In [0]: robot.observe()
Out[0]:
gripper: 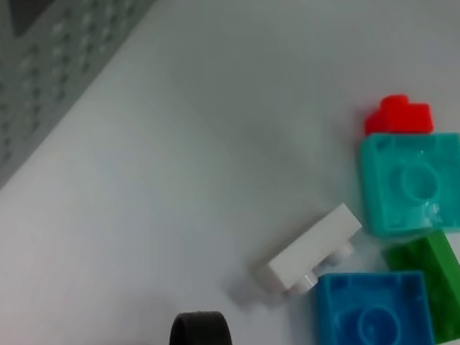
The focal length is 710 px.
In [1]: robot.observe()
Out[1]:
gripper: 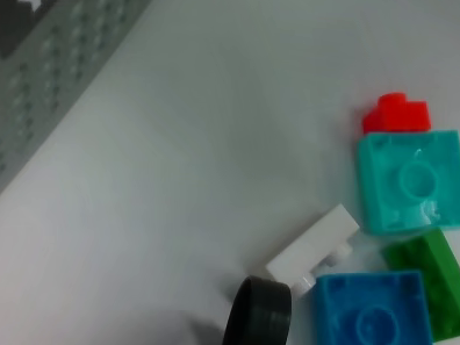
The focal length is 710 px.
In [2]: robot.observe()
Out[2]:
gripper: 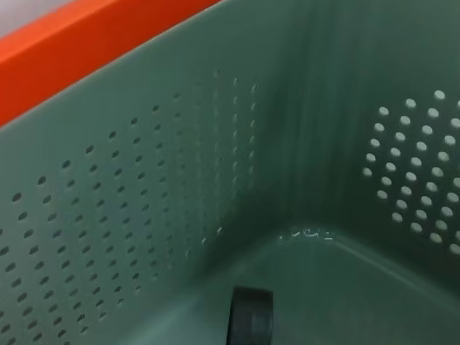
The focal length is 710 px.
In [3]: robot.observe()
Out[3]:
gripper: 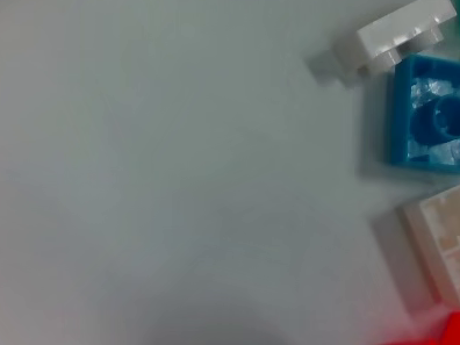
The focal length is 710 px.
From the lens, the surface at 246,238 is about 19.6 cm away.
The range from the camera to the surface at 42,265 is 18.0 cm.
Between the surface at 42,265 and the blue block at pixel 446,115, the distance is 12.2 cm.
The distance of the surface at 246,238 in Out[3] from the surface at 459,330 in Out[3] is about 6.5 cm.
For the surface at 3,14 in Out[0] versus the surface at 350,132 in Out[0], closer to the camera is the surface at 3,14 in Out[0].
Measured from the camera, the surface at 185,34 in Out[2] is 24.5 cm away.
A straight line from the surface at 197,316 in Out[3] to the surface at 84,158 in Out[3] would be 5.2 cm long.
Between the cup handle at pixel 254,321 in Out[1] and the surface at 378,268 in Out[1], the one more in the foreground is the cup handle at pixel 254,321 in Out[1].
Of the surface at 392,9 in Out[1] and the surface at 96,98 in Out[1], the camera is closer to the surface at 96,98 in Out[1].
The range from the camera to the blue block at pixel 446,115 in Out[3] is 21.0 cm.
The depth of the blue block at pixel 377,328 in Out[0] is 21.3 cm.
